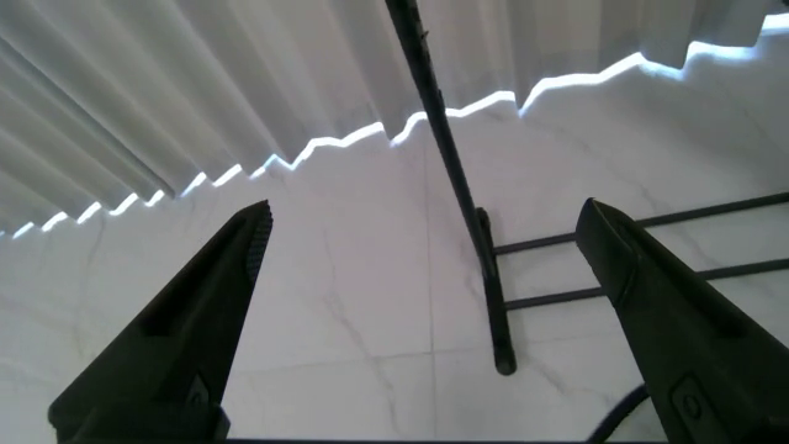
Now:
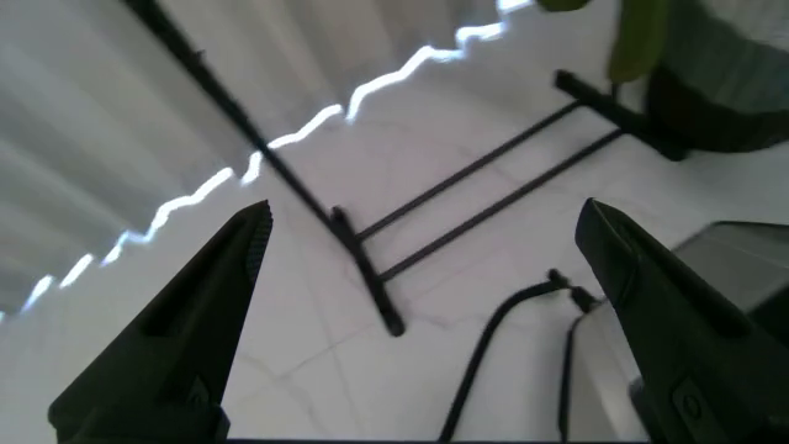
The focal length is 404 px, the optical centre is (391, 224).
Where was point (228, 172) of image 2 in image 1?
[379, 126]
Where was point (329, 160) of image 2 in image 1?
[486, 152]
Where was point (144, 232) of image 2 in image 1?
[292, 160]
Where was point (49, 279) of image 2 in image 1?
[204, 175]
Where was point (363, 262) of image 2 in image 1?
[492, 278]
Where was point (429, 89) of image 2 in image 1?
[628, 106]
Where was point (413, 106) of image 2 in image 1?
[602, 121]
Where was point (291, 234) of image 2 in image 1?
[424, 218]
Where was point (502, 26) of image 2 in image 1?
[750, 52]
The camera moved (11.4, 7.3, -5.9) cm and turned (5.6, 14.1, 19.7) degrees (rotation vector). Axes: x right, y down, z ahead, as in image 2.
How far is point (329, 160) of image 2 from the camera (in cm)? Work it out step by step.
In image 1: (486, 152)
Lens distortion: small
Without the rotation = (486, 152) rotated by (-5.6, -14.1, -19.7) degrees = (364, 183)
Parallax in x = 364 - 329 = 35 px
Pixels from centre = 364 - 391 = -27 px
Depth = (focal length · move right - pixels from centre · move ahead) / parallax = (404 · 11.4 - (-27) · (-5.9)) / 35 = (4605.6 - 159.3) / 35 = 4446.3 / 35 = 127.0 cm
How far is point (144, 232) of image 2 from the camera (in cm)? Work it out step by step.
In image 1: (292, 160)
Lens distortion: small
Without the rotation = (292, 160) rotated by (-5.6, -14.1, -19.7) degrees = (169, 254)
Parallax in x = 169 - 144 = 25 px
Pixels from centre = 169 - 391 = -222 px
Depth = (focal length · move right - pixels from centre · move ahead) / parallax = (404 · 11.4 - (-222) · (-5.9)) / 25 = (4605.6 - 1309.8) / 25 = 3295.8 / 25 = 131.8 cm
